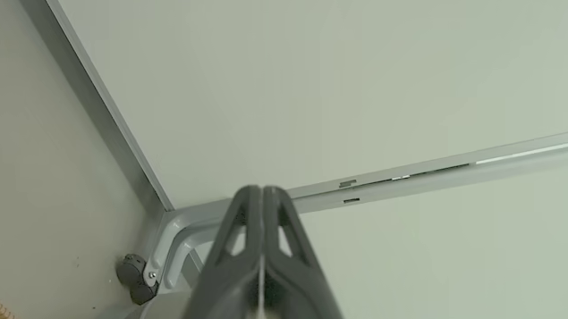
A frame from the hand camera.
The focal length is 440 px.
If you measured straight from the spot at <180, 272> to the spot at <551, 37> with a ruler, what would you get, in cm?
86.9 cm
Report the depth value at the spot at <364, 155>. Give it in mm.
905 mm
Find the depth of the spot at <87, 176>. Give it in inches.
32.9 in
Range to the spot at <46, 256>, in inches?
26.8 in
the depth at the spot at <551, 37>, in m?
0.770 m
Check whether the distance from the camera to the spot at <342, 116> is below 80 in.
yes
